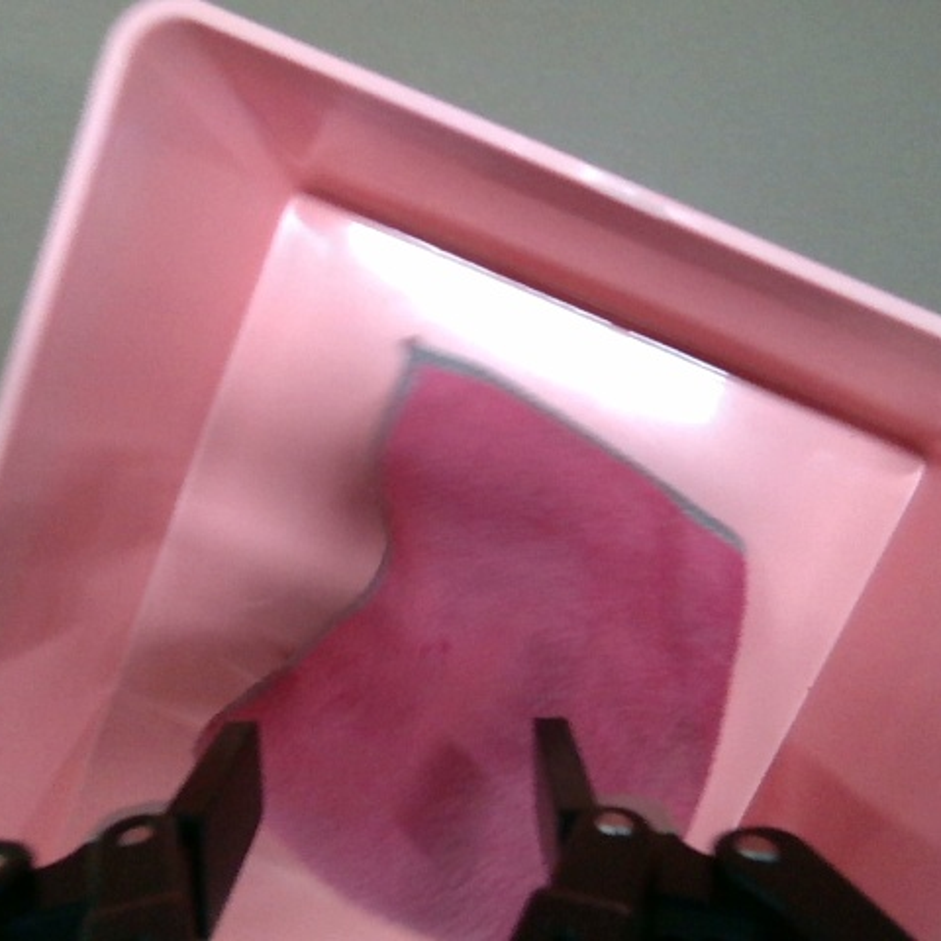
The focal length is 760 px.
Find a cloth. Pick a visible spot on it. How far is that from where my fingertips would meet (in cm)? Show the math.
Where the fingertips would meet: at (397, 749), depth ≈ 16.4 cm
Cloth: at (581, 589), depth ≈ 24.5 cm
Forward = object depth - fingertip depth = 24.5 - 16.4 = 8.1 cm
Right of the fingertips ≈ 5.4 cm
Down from the fingertips ≈ -2.3 cm
Distance = √(forward² + right² + down²) = √(8.1² + 5.4² + (-2.3)²) = 10.0 cm
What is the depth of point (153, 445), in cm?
21.6
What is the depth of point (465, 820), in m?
0.237
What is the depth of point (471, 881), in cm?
23.4
